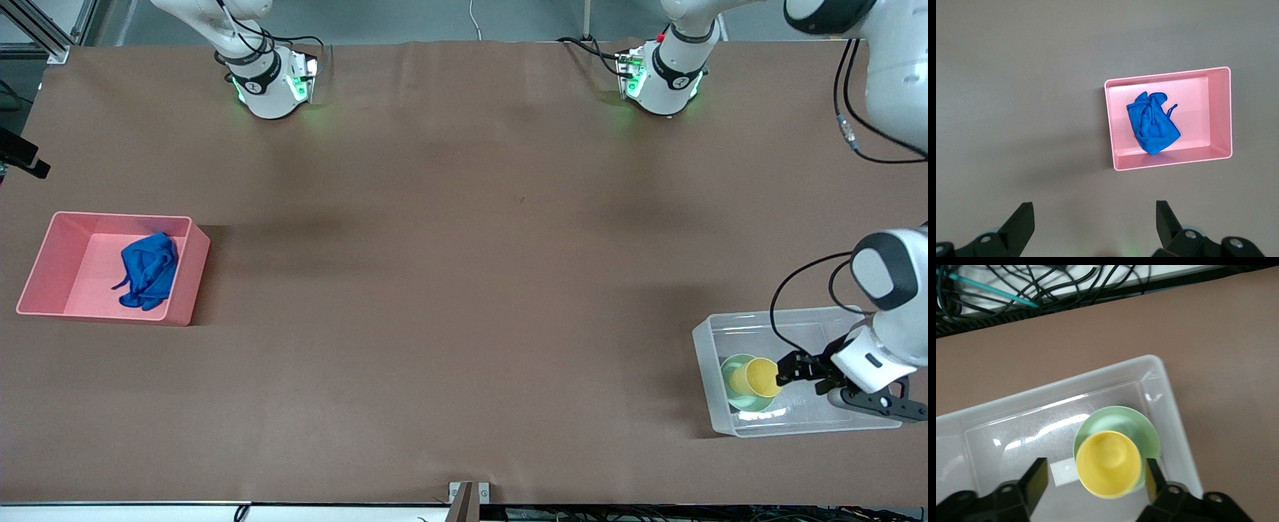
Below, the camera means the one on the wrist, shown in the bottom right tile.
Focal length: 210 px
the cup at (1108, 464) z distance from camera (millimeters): 295
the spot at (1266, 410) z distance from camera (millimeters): 336
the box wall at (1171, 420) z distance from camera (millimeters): 250
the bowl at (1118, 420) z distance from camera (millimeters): 330
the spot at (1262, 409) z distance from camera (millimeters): 337
